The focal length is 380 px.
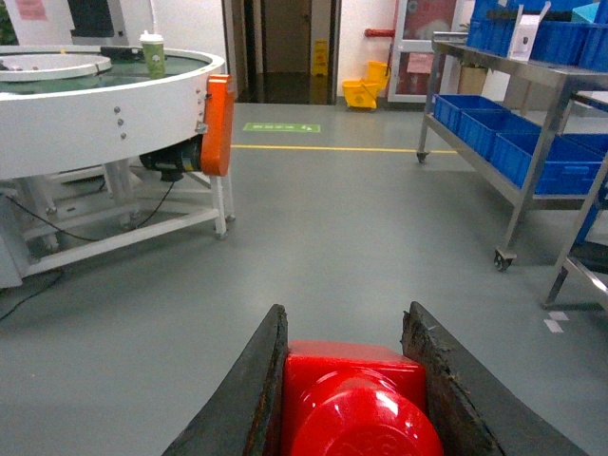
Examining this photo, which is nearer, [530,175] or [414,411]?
[414,411]

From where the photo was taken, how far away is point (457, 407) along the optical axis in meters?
0.066

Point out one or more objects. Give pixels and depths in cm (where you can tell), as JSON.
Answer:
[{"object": "steel shelf", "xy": [532, 71]}, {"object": "red block", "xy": [351, 389], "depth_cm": 7.2}]

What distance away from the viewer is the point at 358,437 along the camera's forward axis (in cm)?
6.5

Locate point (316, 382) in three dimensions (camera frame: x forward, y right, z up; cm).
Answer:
(8.1, 0.2, -3.1)

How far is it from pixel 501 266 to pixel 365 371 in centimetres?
199.6

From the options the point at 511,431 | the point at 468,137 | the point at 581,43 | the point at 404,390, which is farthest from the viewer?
the point at 468,137

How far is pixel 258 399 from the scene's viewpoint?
6.6cm

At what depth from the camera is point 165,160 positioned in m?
1.681

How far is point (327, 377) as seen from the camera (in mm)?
81

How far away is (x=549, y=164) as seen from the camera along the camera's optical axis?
161.6 centimetres

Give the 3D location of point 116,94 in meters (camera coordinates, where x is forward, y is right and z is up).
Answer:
(1.264, -0.640, 0.476)

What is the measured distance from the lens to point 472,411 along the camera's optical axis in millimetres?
64

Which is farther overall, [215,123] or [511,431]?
[215,123]

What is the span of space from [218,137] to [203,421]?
1690 mm

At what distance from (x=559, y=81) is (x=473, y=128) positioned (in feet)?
2.529

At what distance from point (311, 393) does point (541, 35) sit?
7.885 ft

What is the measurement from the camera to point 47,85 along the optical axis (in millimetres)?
1501
